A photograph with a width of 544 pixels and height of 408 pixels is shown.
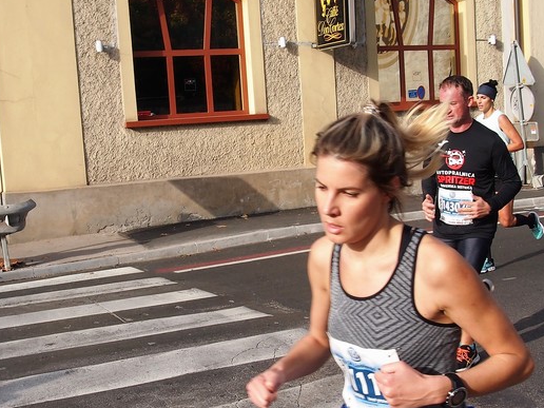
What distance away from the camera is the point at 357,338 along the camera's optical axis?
7.75 feet

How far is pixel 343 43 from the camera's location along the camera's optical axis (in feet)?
48.4

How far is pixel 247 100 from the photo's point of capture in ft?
50.2

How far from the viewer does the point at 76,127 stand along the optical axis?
13.7 m

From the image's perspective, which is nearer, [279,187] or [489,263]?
[489,263]

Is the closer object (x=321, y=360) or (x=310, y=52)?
(x=321, y=360)

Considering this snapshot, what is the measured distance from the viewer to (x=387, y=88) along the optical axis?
16813mm

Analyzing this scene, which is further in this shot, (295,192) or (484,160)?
(295,192)

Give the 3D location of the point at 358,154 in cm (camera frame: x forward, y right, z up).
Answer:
(232, 23, 13)

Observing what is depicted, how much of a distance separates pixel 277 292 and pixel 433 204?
260cm

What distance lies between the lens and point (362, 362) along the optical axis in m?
2.37

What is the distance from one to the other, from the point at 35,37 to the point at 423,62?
24.7 ft

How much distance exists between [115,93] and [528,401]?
33.5ft

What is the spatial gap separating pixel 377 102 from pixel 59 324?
5.73 meters

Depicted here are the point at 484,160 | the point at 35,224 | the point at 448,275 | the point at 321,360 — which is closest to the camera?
the point at 448,275

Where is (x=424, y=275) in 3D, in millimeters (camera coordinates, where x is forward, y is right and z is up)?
(2272, 396, -187)

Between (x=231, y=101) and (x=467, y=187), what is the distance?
31.2ft

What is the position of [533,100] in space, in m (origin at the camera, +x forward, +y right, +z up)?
(17.12, 5.09, 2.00)

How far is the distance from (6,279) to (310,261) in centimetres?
876

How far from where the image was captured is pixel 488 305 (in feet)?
7.49

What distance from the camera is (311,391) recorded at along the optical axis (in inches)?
216

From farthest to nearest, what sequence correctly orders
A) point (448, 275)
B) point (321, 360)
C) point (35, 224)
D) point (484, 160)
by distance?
point (35, 224) → point (484, 160) → point (321, 360) → point (448, 275)

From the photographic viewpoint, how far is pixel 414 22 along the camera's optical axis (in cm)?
1701
